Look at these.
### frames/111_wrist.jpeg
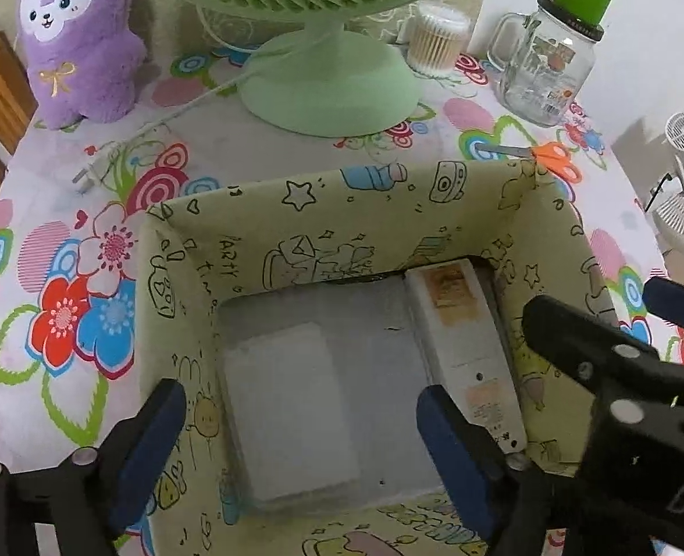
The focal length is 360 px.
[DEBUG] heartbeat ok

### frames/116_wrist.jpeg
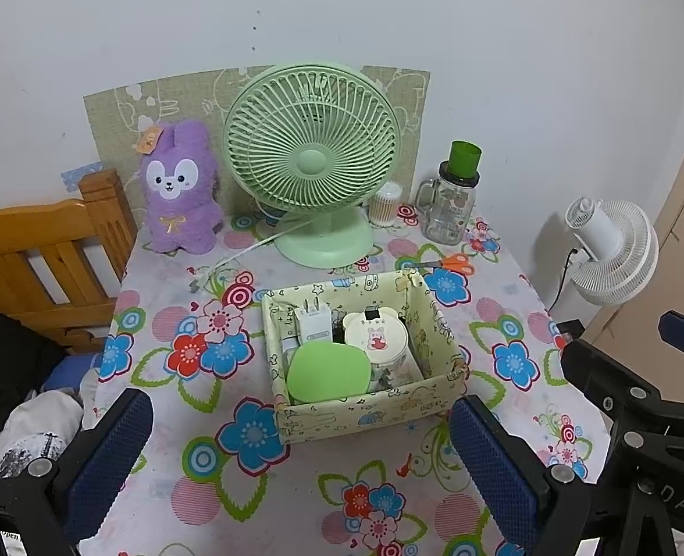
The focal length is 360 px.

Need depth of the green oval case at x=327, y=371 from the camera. Maybe 376 mm.
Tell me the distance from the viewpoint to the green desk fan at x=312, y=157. Depth: 391 mm.
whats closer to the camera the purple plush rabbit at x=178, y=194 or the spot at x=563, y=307 The purple plush rabbit at x=178, y=194 is the nearer one.
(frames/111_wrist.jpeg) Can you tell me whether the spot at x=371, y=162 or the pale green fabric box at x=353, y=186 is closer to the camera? The pale green fabric box at x=353, y=186, by the look of it.
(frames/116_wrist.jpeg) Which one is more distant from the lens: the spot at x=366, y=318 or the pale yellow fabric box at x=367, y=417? Farther: the spot at x=366, y=318
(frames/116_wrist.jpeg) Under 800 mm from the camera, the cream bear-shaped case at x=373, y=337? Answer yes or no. Yes
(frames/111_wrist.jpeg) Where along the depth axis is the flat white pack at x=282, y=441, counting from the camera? Roughly 149 mm.
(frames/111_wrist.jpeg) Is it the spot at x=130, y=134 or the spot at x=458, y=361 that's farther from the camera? I think the spot at x=130, y=134.
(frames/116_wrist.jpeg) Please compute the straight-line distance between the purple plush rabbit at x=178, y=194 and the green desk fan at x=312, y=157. About 252 mm apart.
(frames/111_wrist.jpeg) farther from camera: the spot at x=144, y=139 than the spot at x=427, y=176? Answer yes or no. Yes
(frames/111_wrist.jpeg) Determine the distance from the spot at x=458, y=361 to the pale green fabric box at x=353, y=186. About 109 mm.
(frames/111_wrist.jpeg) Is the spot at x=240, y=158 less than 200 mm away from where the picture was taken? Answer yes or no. No
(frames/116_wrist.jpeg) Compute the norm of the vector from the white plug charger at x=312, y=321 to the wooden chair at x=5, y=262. Just about 733 mm.
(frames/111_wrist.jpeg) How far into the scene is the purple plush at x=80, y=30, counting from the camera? About 186 mm.
